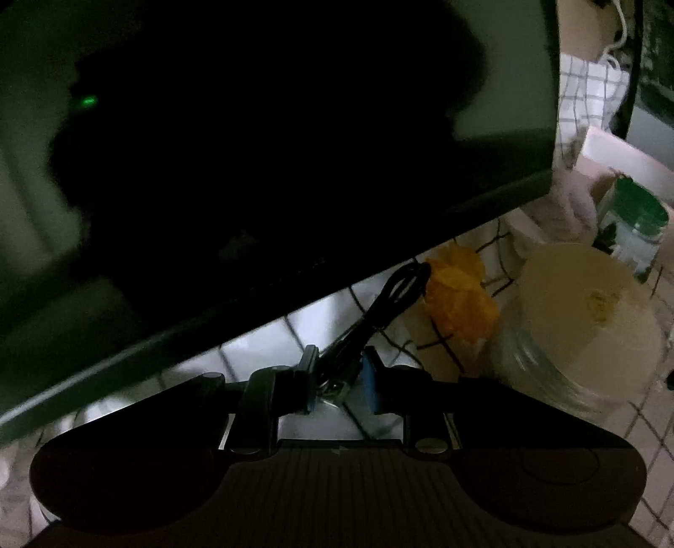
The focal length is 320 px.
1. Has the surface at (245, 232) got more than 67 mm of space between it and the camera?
yep
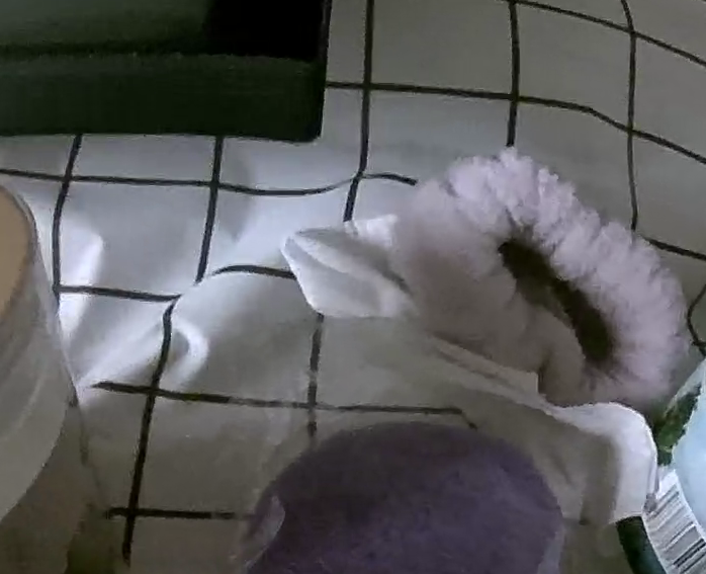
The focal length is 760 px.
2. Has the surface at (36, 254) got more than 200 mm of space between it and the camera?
nope
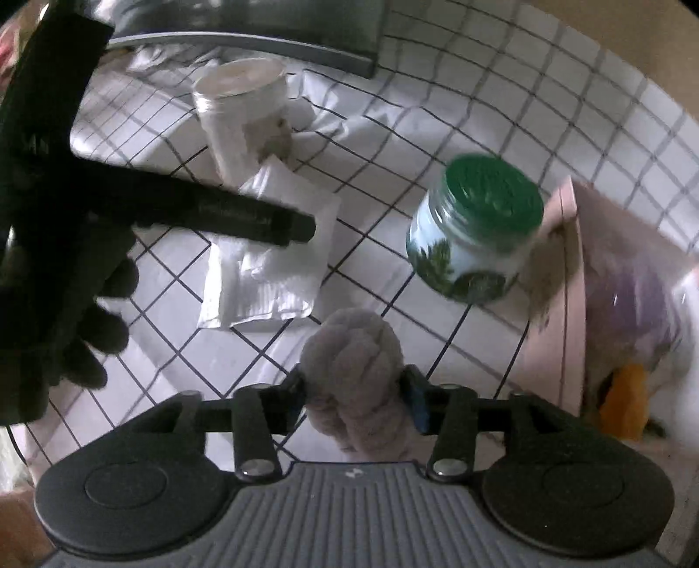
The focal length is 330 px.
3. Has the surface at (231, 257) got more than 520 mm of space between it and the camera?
nope
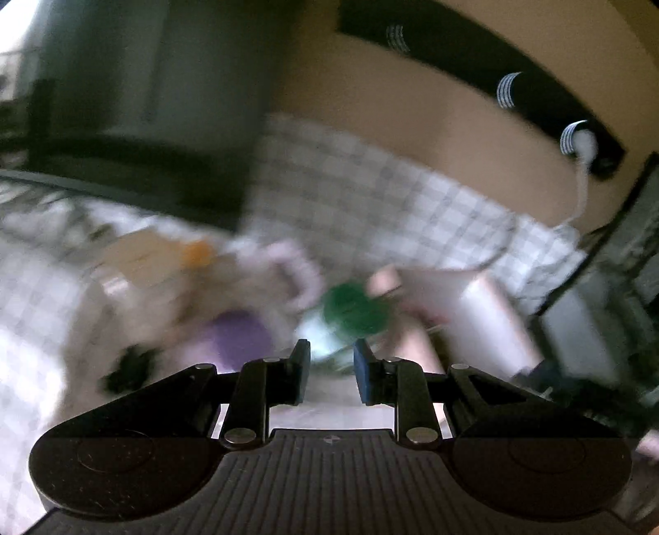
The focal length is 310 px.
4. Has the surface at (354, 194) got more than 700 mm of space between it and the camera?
nope
